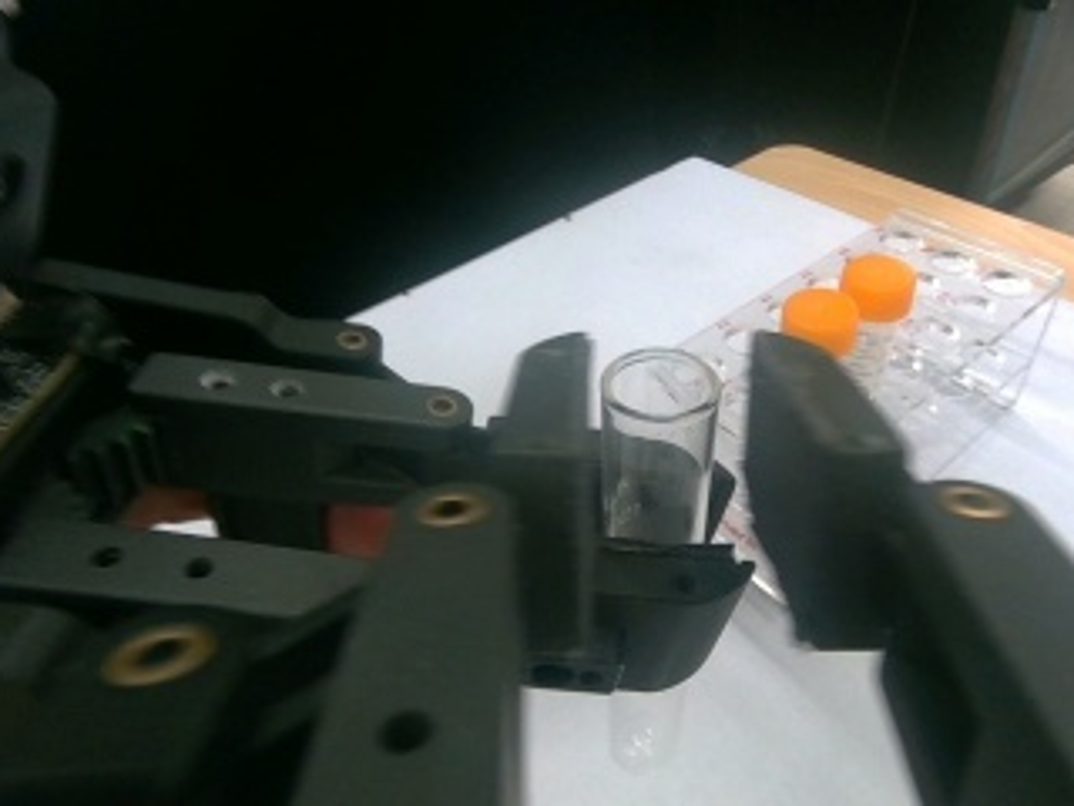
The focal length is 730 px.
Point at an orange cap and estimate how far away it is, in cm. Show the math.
Position in the image: (877, 280)
Opposite edges: (845, 279), (910, 296)
Span in the image = √((910 − 845)² + (296 − 279)²) = 67 px
Actual span ≈ 1.8 cm
Distance = focal length × actual span / span in the image = 730 × 1.8 / 67 = 19.6 cm
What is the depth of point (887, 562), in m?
0.07
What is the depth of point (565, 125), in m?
1.11
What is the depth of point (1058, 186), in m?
1.85
